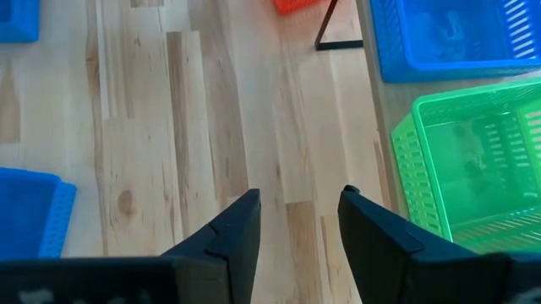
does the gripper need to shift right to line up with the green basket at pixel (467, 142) yes
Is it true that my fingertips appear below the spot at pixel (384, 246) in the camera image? No.
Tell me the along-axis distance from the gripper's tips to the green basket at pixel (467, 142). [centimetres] About 13.2 centimetres along the axis.
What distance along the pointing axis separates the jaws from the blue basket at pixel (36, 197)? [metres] About 0.190 metres, forward only.
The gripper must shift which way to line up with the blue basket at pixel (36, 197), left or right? Confirmed: left.
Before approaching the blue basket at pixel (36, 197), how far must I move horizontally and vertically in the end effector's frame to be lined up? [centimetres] It's 29.6 centimetres left and 10.8 centimetres down in the gripper's frame.
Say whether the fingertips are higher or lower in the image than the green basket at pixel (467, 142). In the image, the fingertips appear lower than the green basket at pixel (467, 142).
